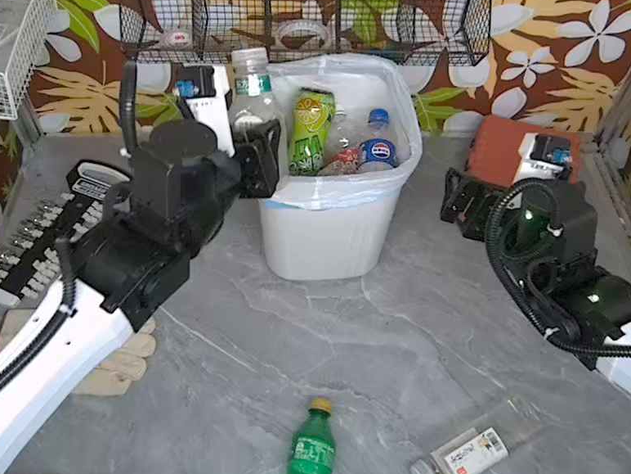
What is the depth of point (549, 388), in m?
0.91
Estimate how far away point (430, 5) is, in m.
0.99
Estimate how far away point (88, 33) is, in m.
1.08
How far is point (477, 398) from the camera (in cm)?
89.3
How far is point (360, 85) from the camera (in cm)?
93.3
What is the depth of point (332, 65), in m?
0.90
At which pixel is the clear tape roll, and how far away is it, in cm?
(294, 33), 99.8 cm
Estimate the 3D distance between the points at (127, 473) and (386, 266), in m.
0.51
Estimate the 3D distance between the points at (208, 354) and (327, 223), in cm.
28.3
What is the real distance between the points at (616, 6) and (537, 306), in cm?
70.1
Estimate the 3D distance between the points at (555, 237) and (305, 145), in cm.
44.1
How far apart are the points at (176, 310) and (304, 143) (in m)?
0.35
